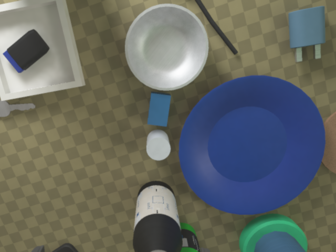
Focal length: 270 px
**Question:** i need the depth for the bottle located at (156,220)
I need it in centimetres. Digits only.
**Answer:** 27.6

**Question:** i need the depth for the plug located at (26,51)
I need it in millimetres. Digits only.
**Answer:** 307

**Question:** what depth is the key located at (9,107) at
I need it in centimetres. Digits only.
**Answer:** 33.2

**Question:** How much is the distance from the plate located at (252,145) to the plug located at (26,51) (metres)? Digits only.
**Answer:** 0.306

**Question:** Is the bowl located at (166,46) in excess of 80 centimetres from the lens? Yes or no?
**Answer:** no

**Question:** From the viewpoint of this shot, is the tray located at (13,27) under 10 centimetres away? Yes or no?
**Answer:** no

